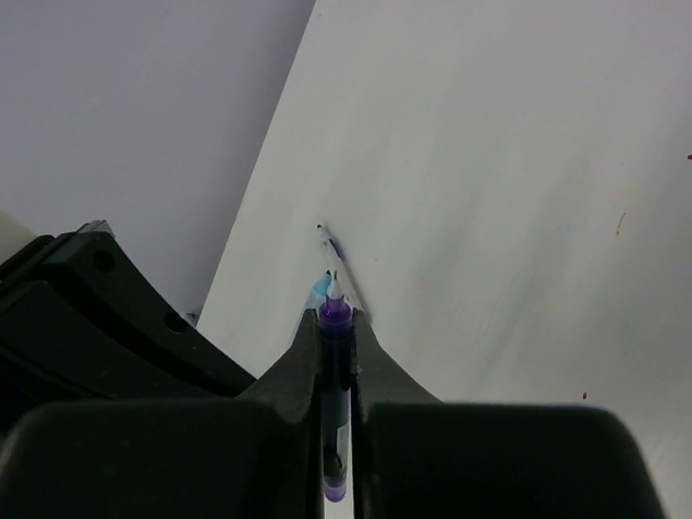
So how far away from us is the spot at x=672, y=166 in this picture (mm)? It's 225 millimetres away.
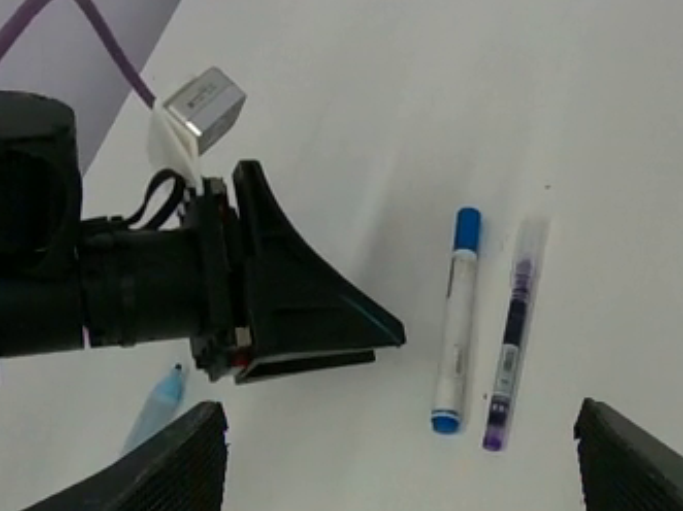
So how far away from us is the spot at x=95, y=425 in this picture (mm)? It's 623 millimetres away.
